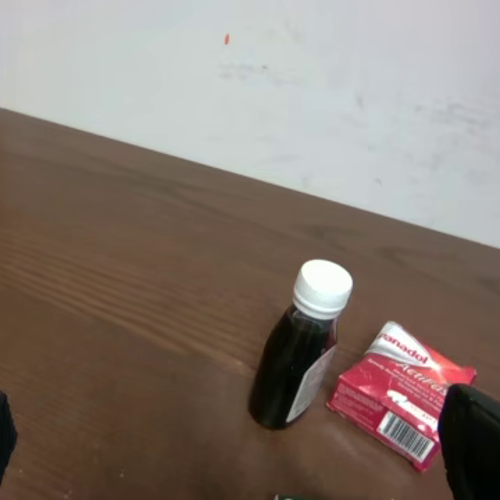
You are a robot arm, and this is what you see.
Operator: Should the operator aim the camera further left or right to push the red box located at (389, 393) out of the frame sooner?
Robot: left
Operator: If the red box located at (389, 393) is the target, which direction of camera turn would worsen the aim, left or right?
Robot: left
